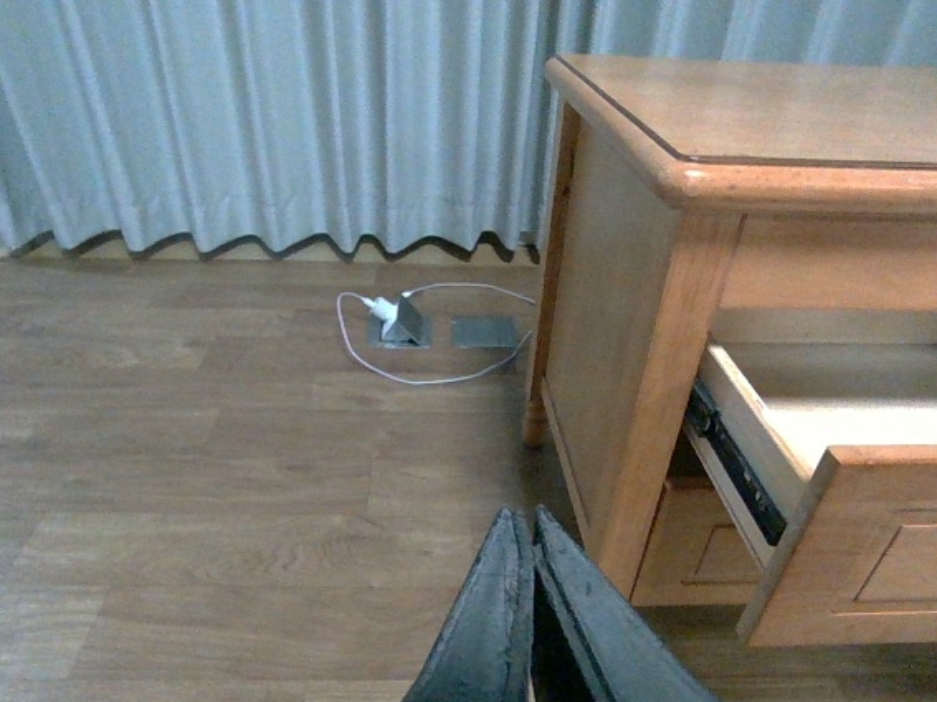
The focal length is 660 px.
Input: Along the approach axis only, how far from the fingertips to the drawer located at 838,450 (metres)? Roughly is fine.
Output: 0.17
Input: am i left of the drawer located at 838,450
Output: Yes.
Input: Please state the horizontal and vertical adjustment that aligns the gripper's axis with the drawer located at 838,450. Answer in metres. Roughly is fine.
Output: 0.17 to the right, 0.10 down
